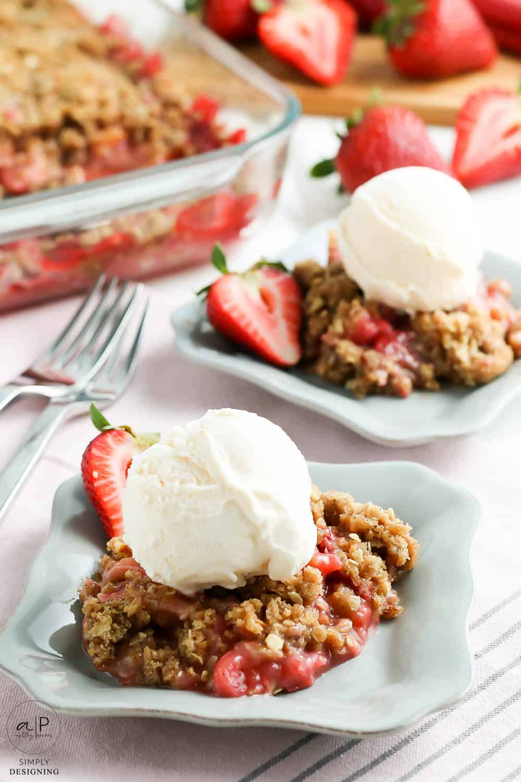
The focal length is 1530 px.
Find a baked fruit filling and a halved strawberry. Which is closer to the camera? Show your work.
Baked fruit filling: pixel (253, 611), depth ~ 42.4 cm
Halved strawberry: pixel (111, 468), depth ~ 47.3 cm
Compare the depths: 42.4 < 47.3
Closer to the camera: baked fruit filling
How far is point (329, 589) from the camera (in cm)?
44.4
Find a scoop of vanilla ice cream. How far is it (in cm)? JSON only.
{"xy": [220, 503], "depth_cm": 42.6}
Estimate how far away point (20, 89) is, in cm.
70.9
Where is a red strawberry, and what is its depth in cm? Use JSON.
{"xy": [380, 146], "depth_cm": 67.2}
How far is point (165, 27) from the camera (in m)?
0.798
